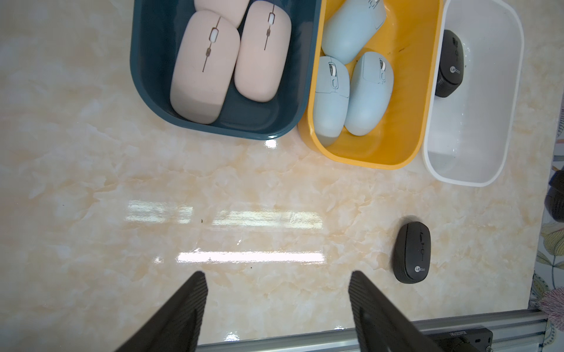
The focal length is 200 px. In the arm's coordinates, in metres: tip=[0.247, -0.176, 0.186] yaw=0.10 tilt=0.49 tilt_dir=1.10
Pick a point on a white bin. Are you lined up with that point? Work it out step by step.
White bin: at (463, 153)
Going straight down, the gripper lands at: (243, 204)
Error right in the image ≈ 0.379 m
Error up in the image ≈ 0.063 m
Image right, in the arm's axes = (cos(yaw), sin(yaw)) = (cos(0.10), sin(0.10)) = (0.995, 0.100)
Image up, in the arm's axes = (-sin(yaw), cos(yaw)) = (-0.100, 0.995)
Move = error right × image right + error up × image up = 0.379 × (0.995, 0.100) + 0.063 × (-0.100, 0.995) = (0.371, 0.101) m
Goal = tip + move = (0.247, -0.176) + (0.371, 0.101) = (0.618, -0.075) m
Length of the move = √(0.371² + 0.101²) = 0.385 m
Lined up (within 0.02 m)? 0.385 ≥ 0.02, so no
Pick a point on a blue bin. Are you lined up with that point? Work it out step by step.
Blue bin: at (251, 120)
Going straight down, the gripper lands at: (243, 204)
Error right in the image ≈ 0.011 m
Error up in the image ≈ 0.103 m
Image right, in the arm's axes = (cos(yaw), sin(yaw)) = (cos(0.10), sin(0.10)) = (0.995, 0.100)
Image up, in the arm's axes = (-sin(yaw), cos(yaw)) = (-0.100, 0.995)
Move = error right × image right + error up × image up = 0.011 × (0.995, 0.100) + 0.103 × (-0.100, 0.995) = (0.001, 0.104) m
Goal = tip + move = (0.247, -0.176) + (0.001, 0.104) = (0.248, -0.072) m
Length of the move = √(0.001² + 0.104²) = 0.104 m
Lined up (within 0.02 m)? 0.104 ≥ 0.02, so no
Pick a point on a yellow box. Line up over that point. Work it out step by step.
Yellow box: at (406, 39)
Going straight down, the gripper lands at: (243, 204)
Error right in the image ≈ 0.235 m
Error up in the image ≈ 0.218 m
Image right, in the arm's axes = (cos(yaw), sin(yaw)) = (cos(0.10), sin(0.10)) = (0.995, 0.100)
Image up, in the arm's axes = (-sin(yaw), cos(yaw)) = (-0.100, 0.995)
Move = error right × image right + error up × image up = 0.235 × (0.995, 0.100) + 0.218 × (-0.100, 0.995) = (0.212, 0.240) m
Goal = tip + move = (0.247, -0.176) + (0.212, 0.240) = (0.459, 0.064) m
Length of the move = √(0.212² + 0.240²) = 0.320 m
Lined up before moving (within 0.02 m)? 0.320 ≥ 0.02, so no
